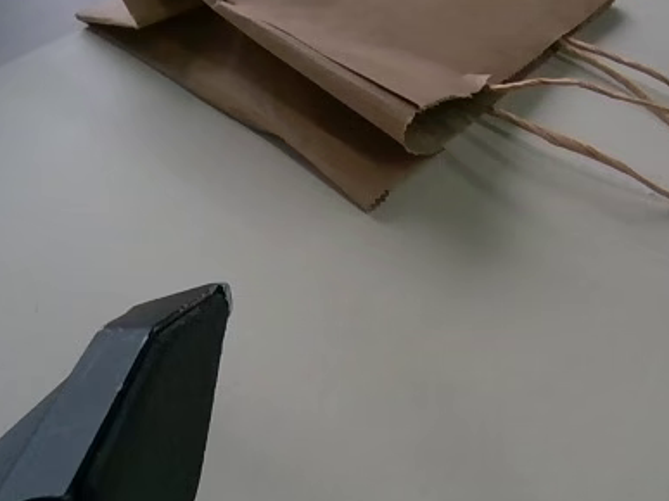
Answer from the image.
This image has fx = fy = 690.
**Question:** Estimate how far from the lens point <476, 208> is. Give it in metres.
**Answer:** 0.221 m, roughly.

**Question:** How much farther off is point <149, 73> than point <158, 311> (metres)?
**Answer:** About 0.163 m further away.

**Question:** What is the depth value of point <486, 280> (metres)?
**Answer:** Depth: 0.202 m.

